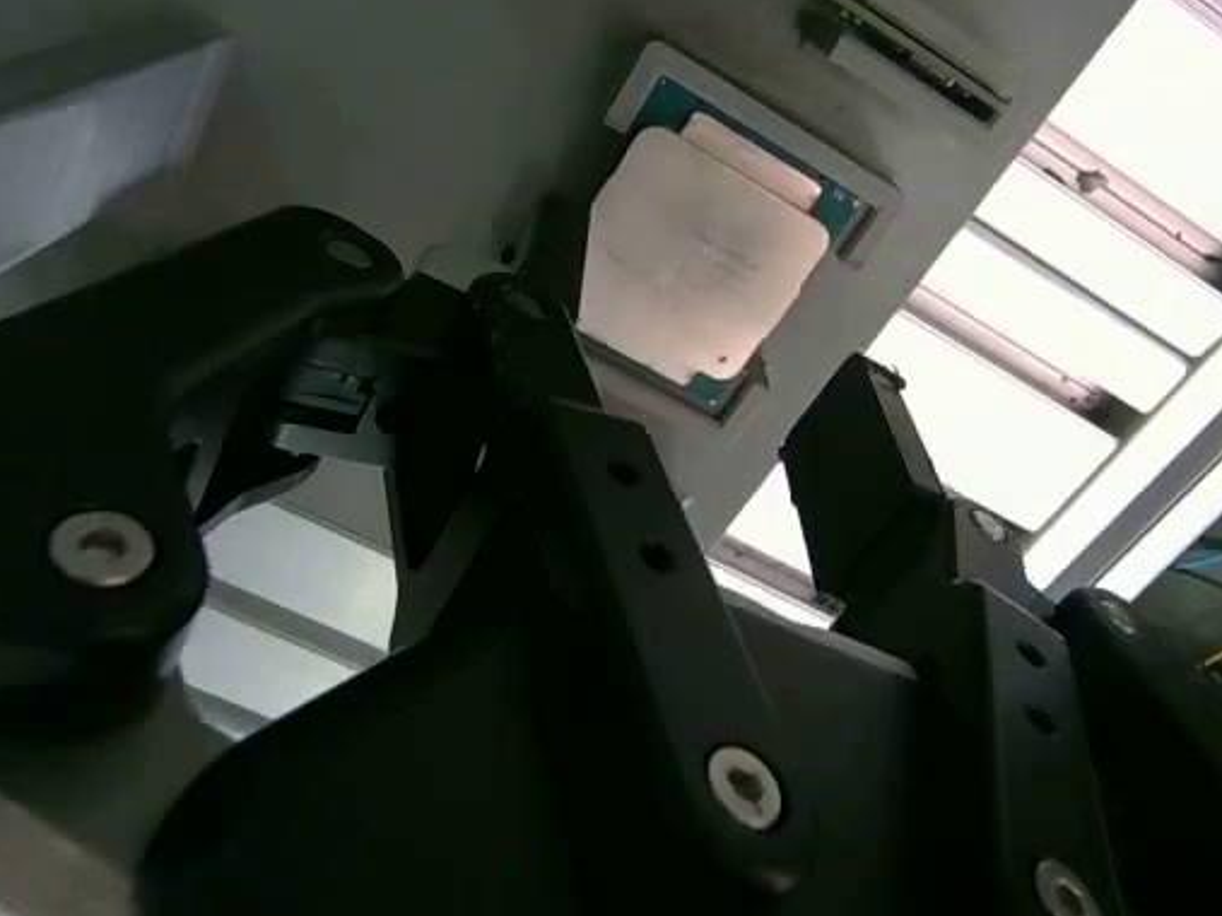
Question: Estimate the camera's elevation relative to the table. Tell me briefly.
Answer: The camera is at 196 mm.

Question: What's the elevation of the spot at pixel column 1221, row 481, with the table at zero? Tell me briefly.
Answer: Its height is 0 mm.

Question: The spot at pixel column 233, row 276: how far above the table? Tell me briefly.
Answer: It's 108 mm up.

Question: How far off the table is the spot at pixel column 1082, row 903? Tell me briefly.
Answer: It's 154 mm up.

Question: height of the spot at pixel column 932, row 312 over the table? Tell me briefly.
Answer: Its height is 0 mm.

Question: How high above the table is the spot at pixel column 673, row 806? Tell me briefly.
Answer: It's 155 mm up.

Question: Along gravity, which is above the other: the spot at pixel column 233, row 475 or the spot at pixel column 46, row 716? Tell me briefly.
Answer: The spot at pixel column 46, row 716 is higher.

